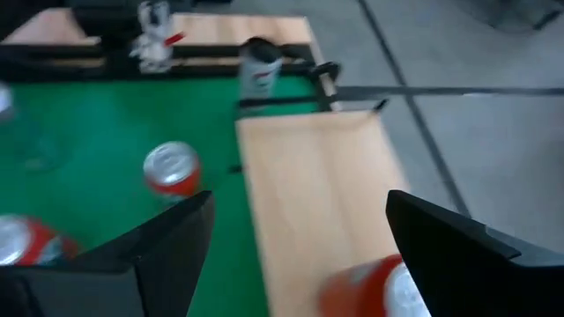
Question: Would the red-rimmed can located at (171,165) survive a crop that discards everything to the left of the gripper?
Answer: no

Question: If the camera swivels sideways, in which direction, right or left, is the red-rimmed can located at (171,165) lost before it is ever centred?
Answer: right

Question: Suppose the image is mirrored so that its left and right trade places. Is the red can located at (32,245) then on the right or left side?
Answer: right

